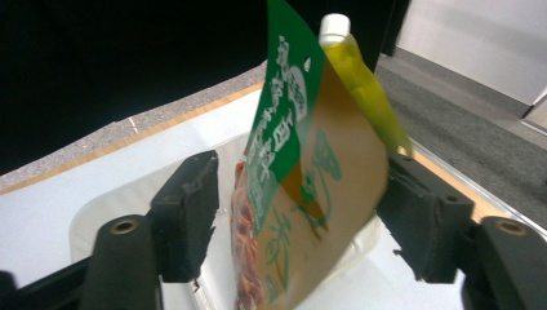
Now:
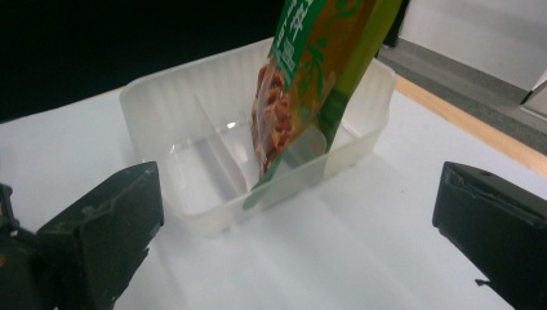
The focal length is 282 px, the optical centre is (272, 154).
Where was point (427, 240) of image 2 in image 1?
out of view
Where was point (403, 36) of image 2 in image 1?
[400, 46]
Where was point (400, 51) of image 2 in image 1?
[398, 60]
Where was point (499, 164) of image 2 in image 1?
hidden
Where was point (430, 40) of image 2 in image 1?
[428, 50]
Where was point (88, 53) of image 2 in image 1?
[73, 78]
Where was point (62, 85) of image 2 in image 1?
[47, 112]
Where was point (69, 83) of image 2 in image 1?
[54, 109]
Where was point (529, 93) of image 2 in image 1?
[530, 107]
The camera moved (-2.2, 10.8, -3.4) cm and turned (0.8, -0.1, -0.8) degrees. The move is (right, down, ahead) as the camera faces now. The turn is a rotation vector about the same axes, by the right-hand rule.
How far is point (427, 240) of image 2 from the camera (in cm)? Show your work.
Match in image 1: out of view, so can't triangulate
Estimated depth ≈ 24.4 cm
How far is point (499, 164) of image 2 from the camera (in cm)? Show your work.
Match in image 1: hidden, so can't triangulate
Estimated depth ≈ 29.8 cm
